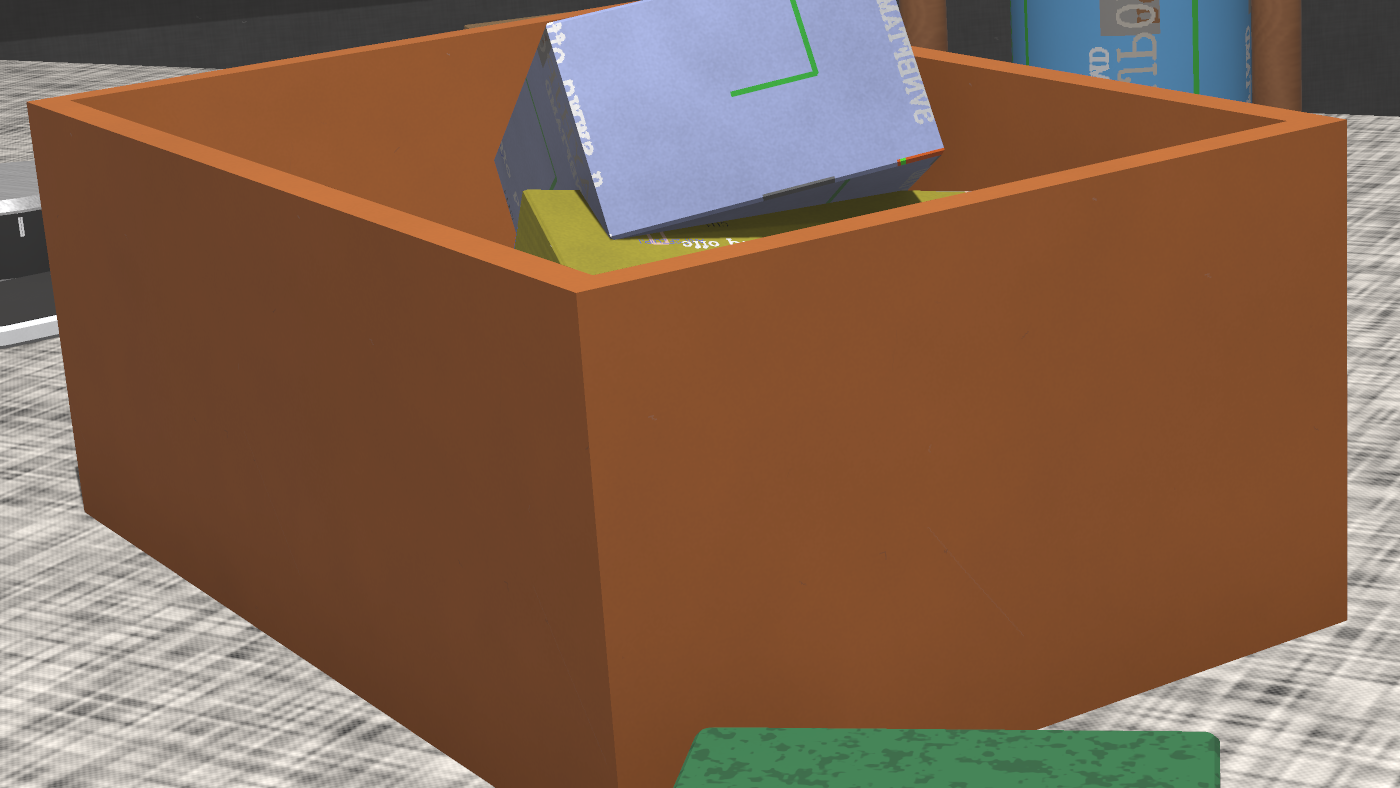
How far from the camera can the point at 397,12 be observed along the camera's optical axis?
10.108 feet

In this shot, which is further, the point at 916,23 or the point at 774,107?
the point at 916,23

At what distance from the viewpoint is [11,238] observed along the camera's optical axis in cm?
105.0

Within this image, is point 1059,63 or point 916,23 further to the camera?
point 916,23

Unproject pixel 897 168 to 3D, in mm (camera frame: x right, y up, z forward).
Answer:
(46, 53, 639)

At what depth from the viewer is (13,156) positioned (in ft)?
4.333

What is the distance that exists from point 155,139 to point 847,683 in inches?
9.49

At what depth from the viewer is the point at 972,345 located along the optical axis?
566mm

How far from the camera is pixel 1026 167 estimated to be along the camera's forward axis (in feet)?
2.287

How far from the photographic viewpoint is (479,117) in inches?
32.41

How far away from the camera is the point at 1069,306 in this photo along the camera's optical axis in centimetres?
57.8

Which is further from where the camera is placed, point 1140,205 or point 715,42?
point 715,42

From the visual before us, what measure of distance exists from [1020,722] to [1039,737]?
0.081 m

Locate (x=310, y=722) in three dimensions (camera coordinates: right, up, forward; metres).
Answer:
(-0.090, -0.076, 0.631)

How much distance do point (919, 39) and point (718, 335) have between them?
25.09 inches

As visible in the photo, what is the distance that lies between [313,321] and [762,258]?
0.132 m

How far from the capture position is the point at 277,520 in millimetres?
664
